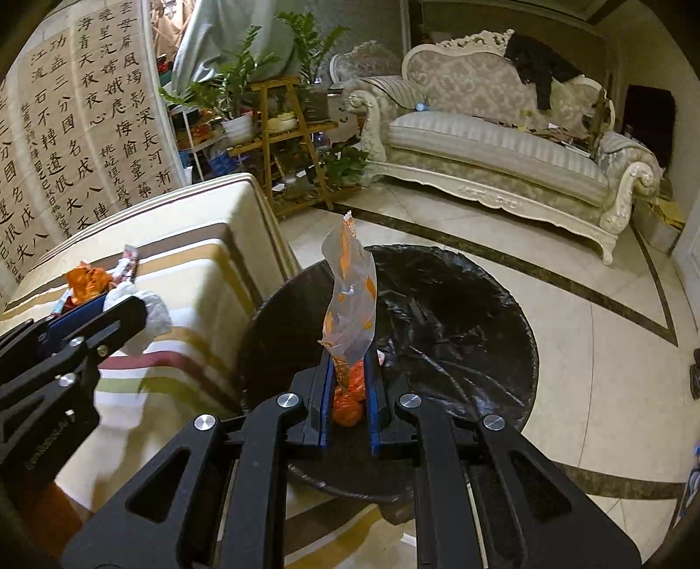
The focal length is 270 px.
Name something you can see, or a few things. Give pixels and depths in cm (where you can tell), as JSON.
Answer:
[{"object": "orange-and-clear snack wrapper", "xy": [352, 302]}, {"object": "black bag", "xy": [438, 315], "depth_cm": 33.2}]

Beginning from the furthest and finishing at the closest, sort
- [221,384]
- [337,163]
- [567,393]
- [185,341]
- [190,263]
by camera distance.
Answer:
1. [337,163]
2. [567,393]
3. [190,263]
4. [221,384]
5. [185,341]

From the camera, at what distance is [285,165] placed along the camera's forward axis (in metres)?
1.325

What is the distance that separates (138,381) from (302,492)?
0.156 metres

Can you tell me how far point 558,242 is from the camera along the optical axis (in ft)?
3.774

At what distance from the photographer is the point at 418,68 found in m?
1.507

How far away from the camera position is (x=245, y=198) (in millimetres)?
325

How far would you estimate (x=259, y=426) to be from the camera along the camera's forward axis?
0.065 metres

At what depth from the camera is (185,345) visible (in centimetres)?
15.5

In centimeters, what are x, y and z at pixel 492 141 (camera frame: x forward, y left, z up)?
(106.5, -69.6, 70.0)

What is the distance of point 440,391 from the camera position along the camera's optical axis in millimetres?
224

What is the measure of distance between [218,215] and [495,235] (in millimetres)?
1314

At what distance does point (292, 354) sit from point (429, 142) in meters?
1.343

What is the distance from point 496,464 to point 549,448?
2.734 ft

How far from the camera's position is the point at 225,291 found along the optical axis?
229mm

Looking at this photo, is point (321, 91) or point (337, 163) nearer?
point (321, 91)

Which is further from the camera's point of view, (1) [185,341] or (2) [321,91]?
(2) [321,91]

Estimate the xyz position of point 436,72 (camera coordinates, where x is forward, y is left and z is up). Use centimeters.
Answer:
(143.6, -61.8, 152.2)
